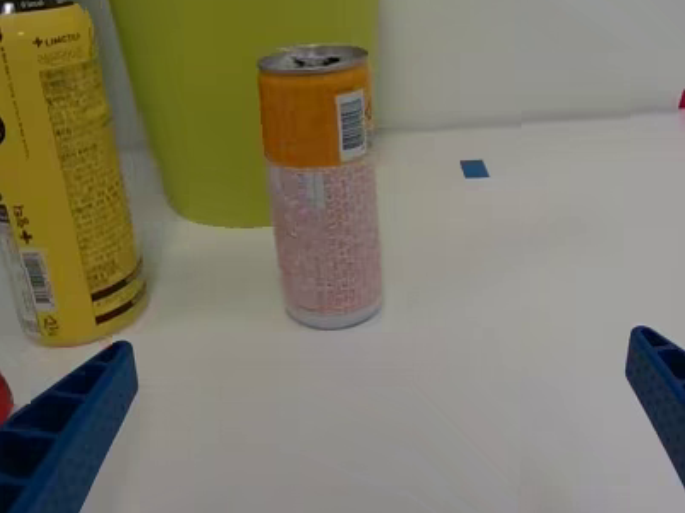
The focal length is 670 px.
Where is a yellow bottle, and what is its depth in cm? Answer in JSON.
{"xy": [46, 178], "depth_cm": 29.7}
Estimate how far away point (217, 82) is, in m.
0.404
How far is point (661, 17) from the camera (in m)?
0.601
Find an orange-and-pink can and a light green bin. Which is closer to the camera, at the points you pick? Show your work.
Orange-and-pink can: at (321, 183), depth ≈ 30.0 cm
Light green bin: at (237, 21), depth ≈ 38.8 cm
Depths: 30.0 < 38.8
Answer: orange-and-pink can
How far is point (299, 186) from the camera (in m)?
0.303
